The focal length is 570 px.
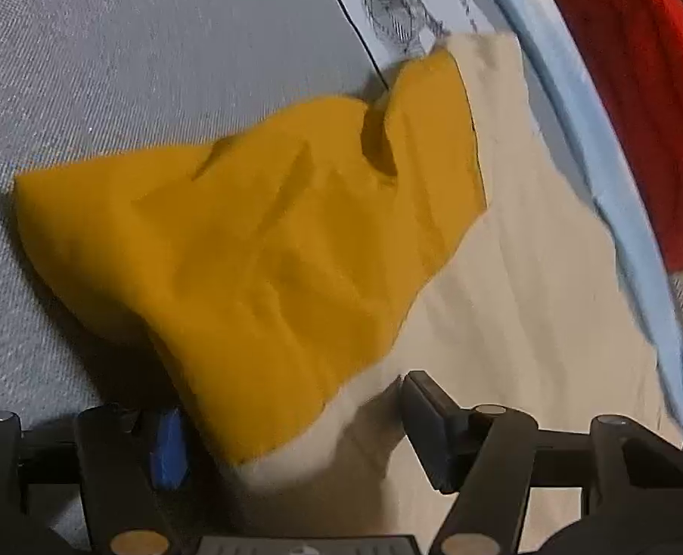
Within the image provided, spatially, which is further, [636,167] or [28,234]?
[636,167]

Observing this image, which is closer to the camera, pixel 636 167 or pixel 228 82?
pixel 228 82

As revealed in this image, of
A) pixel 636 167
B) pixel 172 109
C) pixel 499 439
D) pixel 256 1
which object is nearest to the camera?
pixel 499 439

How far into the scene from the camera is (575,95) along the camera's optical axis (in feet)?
2.390

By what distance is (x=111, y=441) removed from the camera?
0.284 ft

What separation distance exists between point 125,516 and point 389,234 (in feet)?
0.377

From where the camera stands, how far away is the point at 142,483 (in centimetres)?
7.4

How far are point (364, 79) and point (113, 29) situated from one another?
154 mm

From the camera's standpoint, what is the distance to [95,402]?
0.130m

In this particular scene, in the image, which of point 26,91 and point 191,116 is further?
point 191,116

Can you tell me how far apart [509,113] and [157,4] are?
7.99 inches

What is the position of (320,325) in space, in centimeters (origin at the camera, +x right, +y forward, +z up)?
(-0.5, 13.9, -1.2)

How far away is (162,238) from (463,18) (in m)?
0.451

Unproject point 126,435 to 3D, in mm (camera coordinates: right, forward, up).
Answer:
(-37, 90, -28)

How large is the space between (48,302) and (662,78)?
34.99 inches

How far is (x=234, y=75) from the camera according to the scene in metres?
0.205

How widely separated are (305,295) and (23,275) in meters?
0.071

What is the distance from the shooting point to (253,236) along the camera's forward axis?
0.450ft

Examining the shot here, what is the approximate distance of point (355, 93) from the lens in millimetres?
273

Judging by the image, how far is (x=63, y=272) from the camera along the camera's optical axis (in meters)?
0.115

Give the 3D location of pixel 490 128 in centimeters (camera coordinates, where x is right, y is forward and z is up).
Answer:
(7.8, 27.7, 7.6)

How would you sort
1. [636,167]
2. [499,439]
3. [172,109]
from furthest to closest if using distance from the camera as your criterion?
[636,167] > [172,109] > [499,439]

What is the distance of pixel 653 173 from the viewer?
819 mm
